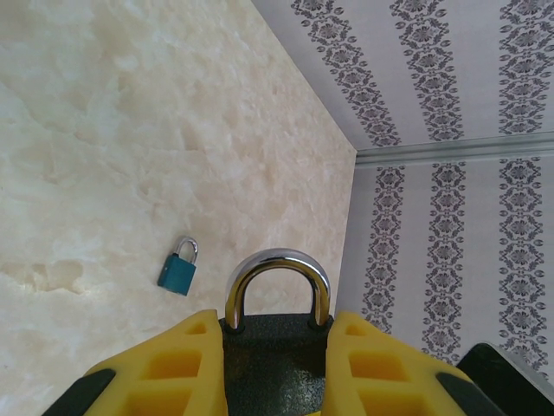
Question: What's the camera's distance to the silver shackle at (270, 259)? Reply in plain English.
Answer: It's about 8.0 centimetres away.

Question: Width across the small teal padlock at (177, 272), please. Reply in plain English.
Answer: Probably around 3.5 centimetres.

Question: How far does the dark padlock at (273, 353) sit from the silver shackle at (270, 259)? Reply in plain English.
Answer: 2.0 centimetres

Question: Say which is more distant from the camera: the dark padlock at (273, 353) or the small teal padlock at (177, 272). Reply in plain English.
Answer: I'd go with the small teal padlock.

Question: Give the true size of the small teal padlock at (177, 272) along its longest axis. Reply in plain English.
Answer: It measures roughly 6.1 centimetres.

